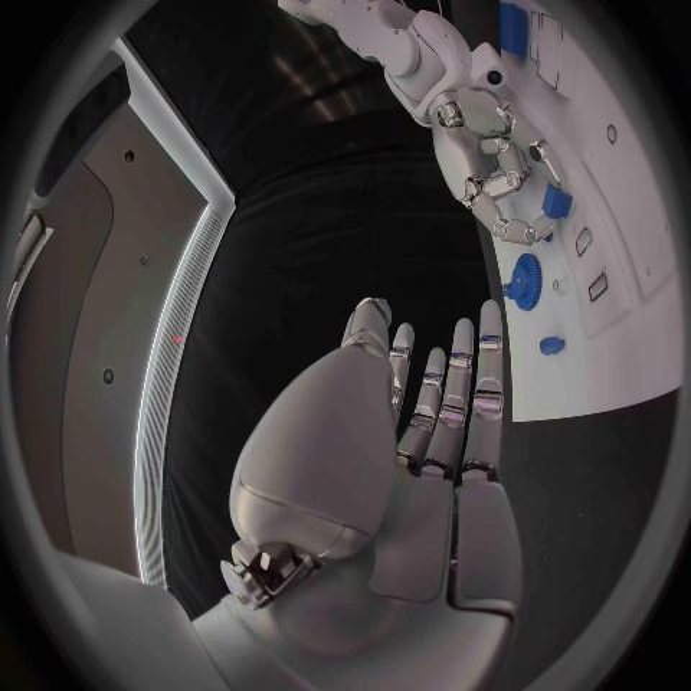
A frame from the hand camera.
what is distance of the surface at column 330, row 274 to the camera 76cm
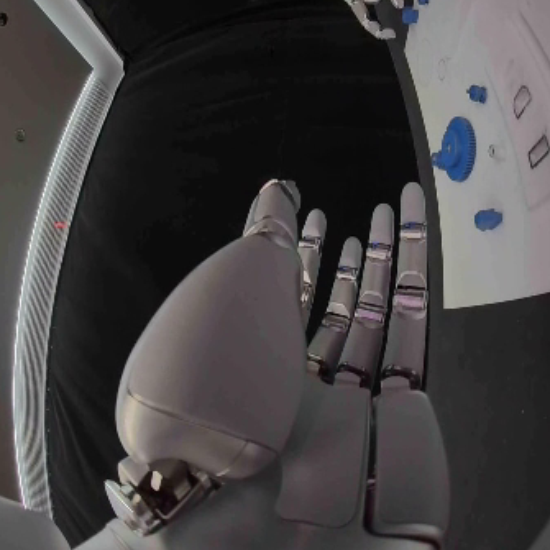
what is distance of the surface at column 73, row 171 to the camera 90cm
